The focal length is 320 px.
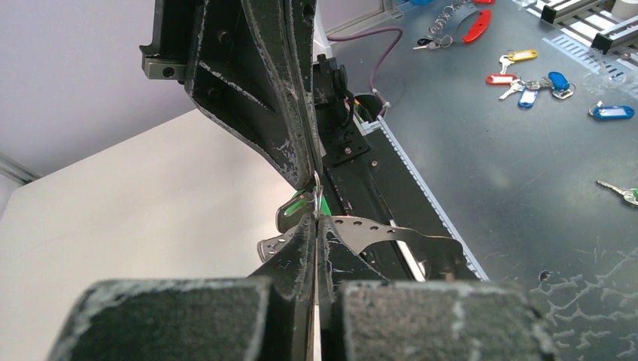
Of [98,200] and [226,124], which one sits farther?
[98,200]

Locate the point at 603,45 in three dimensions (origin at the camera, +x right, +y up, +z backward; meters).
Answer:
(0.470, 0.227, -0.533)

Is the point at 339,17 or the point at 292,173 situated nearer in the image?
the point at 292,173

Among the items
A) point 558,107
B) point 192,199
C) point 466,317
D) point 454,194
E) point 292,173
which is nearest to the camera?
point 466,317

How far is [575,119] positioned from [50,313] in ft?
2.990

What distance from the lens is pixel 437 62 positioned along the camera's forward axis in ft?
2.087

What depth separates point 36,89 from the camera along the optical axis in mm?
700

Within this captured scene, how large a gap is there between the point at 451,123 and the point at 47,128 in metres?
0.908

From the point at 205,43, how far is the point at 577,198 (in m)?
0.480

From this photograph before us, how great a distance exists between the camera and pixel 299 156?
0.482ft

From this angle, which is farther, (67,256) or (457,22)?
(457,22)

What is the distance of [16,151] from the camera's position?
79.0 centimetres

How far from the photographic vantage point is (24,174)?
82.6cm

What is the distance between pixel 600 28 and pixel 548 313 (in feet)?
1.755

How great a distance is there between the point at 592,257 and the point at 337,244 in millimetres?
419

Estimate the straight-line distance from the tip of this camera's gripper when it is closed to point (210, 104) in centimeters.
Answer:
8.4

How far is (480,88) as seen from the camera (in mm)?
569

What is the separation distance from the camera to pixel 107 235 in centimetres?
62.2

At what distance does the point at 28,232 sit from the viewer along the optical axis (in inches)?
27.29

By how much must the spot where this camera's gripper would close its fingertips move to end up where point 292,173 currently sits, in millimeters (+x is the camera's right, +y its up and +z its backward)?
(-12, 22, -4)

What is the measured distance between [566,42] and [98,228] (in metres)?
0.951

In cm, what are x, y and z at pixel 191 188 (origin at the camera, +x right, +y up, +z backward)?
(-25.3, -1.3, -63.1)

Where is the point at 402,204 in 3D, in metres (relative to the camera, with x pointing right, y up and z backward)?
(0.122, -0.033, -0.481)

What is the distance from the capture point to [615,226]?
0.388m

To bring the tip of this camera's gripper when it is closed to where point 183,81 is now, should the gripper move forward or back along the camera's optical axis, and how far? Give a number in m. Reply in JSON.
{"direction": "forward", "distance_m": 0.028}

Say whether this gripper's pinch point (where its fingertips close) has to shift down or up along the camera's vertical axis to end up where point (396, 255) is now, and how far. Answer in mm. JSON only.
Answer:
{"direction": "down", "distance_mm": 83}

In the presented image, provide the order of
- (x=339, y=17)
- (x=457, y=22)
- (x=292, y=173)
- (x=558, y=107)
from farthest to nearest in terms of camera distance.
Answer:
1. (x=339, y=17)
2. (x=457, y=22)
3. (x=558, y=107)
4. (x=292, y=173)
